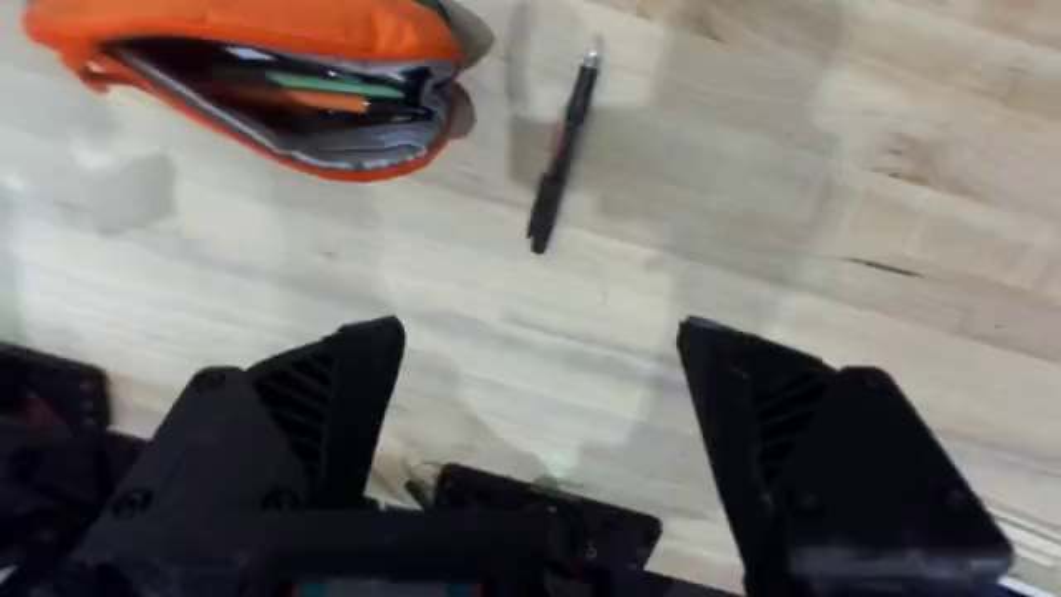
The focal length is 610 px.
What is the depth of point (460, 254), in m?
0.43
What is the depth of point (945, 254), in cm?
40.1
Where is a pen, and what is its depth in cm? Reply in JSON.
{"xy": [562, 151], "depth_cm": 38.6}
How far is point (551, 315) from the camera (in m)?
0.45
